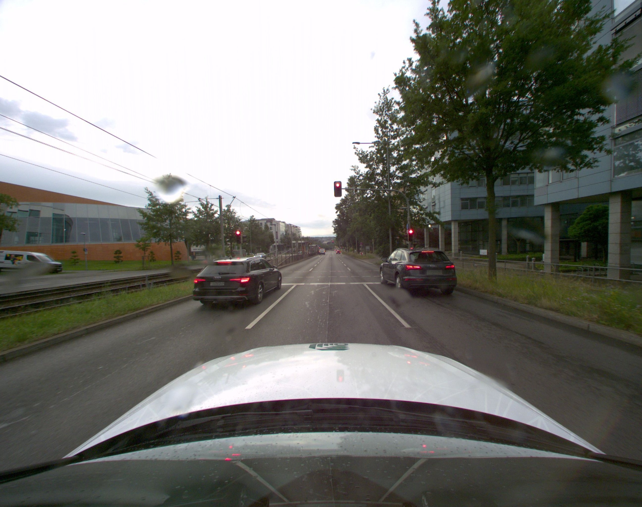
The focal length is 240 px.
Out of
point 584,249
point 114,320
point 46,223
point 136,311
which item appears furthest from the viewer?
point 46,223

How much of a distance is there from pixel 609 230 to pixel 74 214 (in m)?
68.7

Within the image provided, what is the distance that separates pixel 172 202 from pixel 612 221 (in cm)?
4859

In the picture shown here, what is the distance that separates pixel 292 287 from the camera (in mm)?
10538

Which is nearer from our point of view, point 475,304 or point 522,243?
point 475,304

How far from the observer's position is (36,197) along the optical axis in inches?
1918

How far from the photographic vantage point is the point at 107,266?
36.7 meters

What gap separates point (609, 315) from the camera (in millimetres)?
4323

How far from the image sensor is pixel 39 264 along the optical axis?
2638cm

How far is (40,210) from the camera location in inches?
1593

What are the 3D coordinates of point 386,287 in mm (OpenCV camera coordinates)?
(2548, 1466, 10082)

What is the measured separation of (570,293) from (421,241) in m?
56.2

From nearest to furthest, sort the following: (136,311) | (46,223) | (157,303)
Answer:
(136,311) < (157,303) < (46,223)

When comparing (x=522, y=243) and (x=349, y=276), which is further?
(x=522, y=243)

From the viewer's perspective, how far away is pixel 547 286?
7236 millimetres

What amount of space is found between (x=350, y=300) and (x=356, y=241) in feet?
149

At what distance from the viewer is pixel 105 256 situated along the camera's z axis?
1721 inches

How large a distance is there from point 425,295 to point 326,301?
137 inches

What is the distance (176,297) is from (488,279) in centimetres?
1063

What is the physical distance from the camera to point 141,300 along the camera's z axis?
705 cm

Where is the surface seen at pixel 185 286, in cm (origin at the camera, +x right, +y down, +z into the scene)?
(-583, 141, 998)

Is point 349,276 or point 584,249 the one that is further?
point 584,249

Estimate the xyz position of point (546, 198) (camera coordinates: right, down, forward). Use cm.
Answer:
(1880, -454, 2049)
